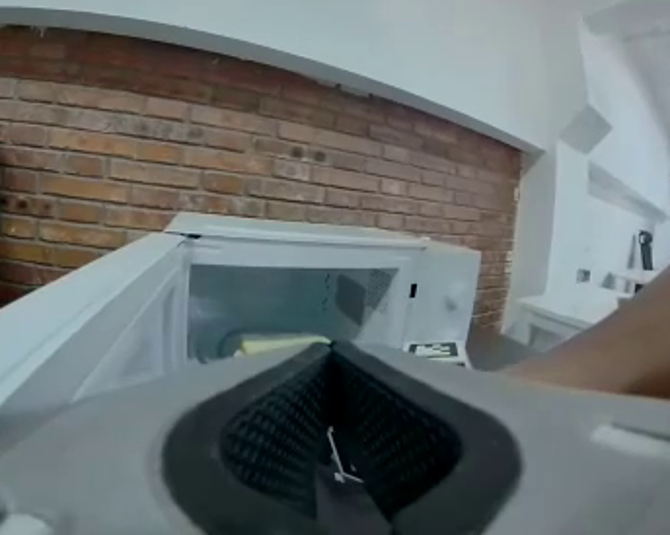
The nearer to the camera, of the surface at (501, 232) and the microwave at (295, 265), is the microwave at (295, 265).
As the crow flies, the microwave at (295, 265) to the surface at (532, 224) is 1.315 metres.
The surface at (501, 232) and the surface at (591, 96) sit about 0.750 metres from each other.
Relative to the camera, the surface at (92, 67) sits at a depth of 0.507 metres.
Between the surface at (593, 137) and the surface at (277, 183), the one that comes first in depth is the surface at (277, 183).
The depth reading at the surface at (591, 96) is 0.893 metres.
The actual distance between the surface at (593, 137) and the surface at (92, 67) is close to 2.020 metres.
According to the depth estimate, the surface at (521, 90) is 0.967 metres from the camera.
